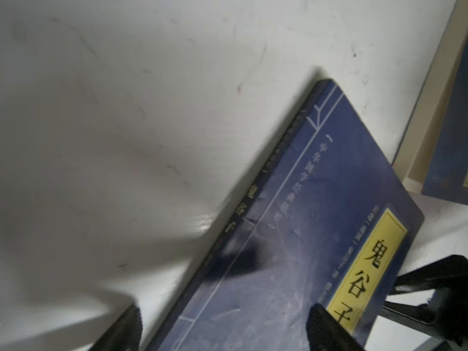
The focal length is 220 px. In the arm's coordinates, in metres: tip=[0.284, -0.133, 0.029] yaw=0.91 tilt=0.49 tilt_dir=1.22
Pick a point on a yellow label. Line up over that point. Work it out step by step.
Yellow label: at (364, 266)
Going straight down, the gripper lands at: (219, 307)
Offset right in the image ~ 0.098 m
Offset up in the image ~ -0.009 m (measured parallel to the ground, though from here the point appears above the landing spot)
Image right, in the arm's axes = (cos(yaw), sin(yaw)) = (cos(0.91), sin(0.91)) = (0.614, 0.790)
Image up, in the arm's axes = (-sin(yaw), cos(yaw)) = (-0.790, 0.614)
Move = offset right * image right + offset up * image up = 0.098 * (0.614, 0.790) + (-0.009) * (-0.790, 0.614) = (0.067, 0.072) m
Target = tip + move = (0.284, -0.133) + (0.067, 0.072) = (0.351, -0.061) m
Distance to move = sqrt(0.067**2 + 0.072**2) = 0.098 m
Lined up to begin with (within 0.02 m)? 0.098 >= 0.02, so no
